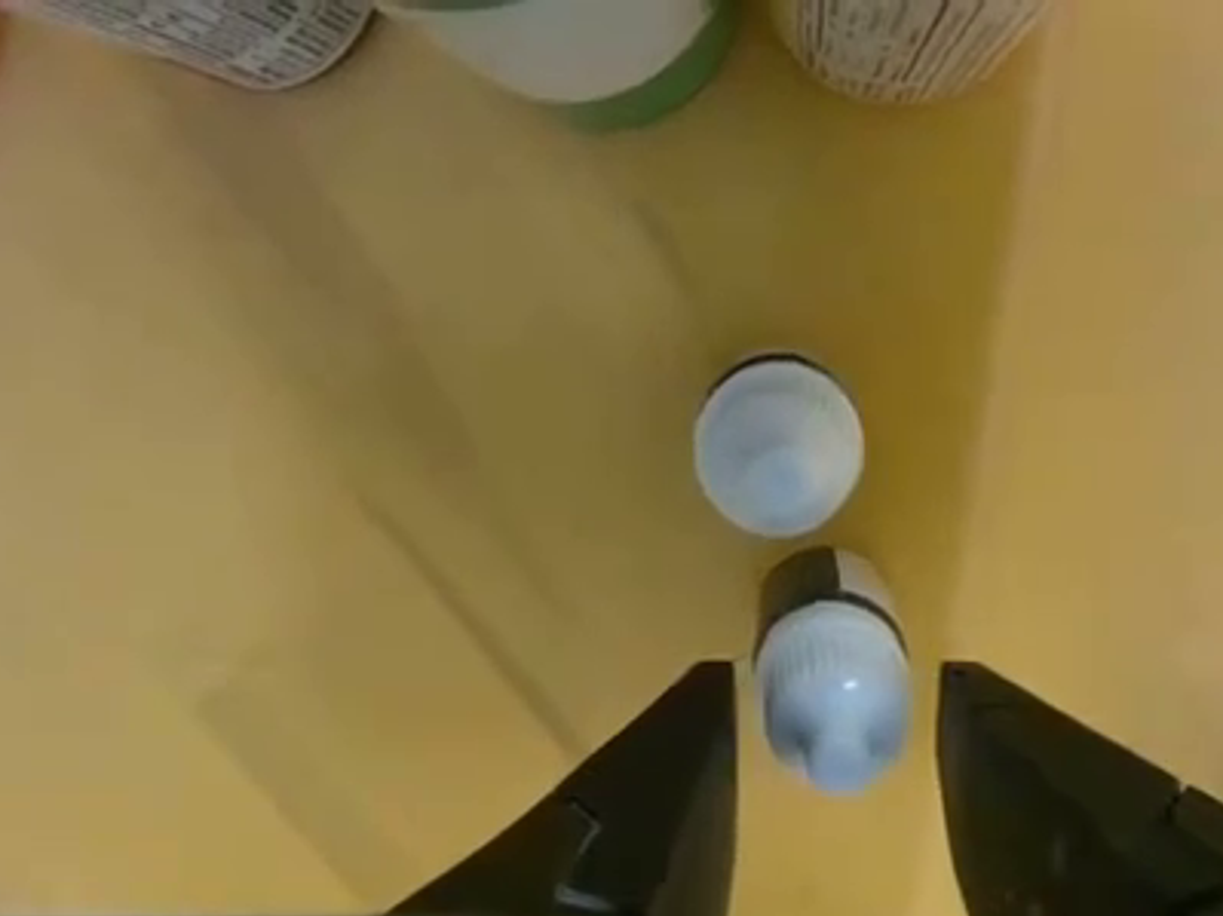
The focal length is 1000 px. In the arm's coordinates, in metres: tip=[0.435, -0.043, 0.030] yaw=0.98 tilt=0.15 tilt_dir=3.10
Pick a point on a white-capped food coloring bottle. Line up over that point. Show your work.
White-capped food coloring bottle: pixel (829, 675)
Spot straight below the gripper: (855, 714)
Error right in the image ~ -0.004 m
Error up in the image ~ 0.007 m
Image right, in the arm's axes = (cos(yaw), sin(yaw)) = (cos(0.98), sin(0.98)) = (0.557, 0.830)
Image up, in the arm's axes = (-sin(yaw), cos(yaw)) = (-0.830, 0.557)
Move = error right * image right + error up * image up = -0.004 * (0.557, 0.830) + 0.007 * (-0.830, 0.557) = (-0.008, 0.001) m
Target = tip + move = (0.435, -0.043) + (-0.008, 0.001) = (0.427, -0.042) m
Distance to move = sqrt((-0.008)**2 + 0.001**2) = 0.008 m
Lined up already (within 0.02 m)? 0.008 < 0.02, so yes
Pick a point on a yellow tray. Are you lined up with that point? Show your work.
Yellow tray: pixel (246, 583)
Spot straight below the gripper: (855, 714)
Error right in the image ~ -0.088 m
Error up in the image ~ 0.004 m
Image right, in the arm's axes = (cos(yaw), sin(yaw)) = (cos(0.98), sin(0.98)) = (0.557, 0.830)
Image up, in the arm's axes = (-sin(yaw), cos(yaw)) = (-0.830, 0.557)
Move = error right * image right + error up * image up = -0.088 * (0.557, 0.830) + 0.004 * (-0.830, 0.557) = (-0.052, -0.071) m
Target = tip + move = (0.435, -0.043) + (-0.052, -0.071) = (0.383, -0.114) m
Distance to move = sqrt((-0.052)**2 + (-0.071)**2) = 0.088 m
Lined up (within 0.02 m)? 0.088 >= 0.02, so no
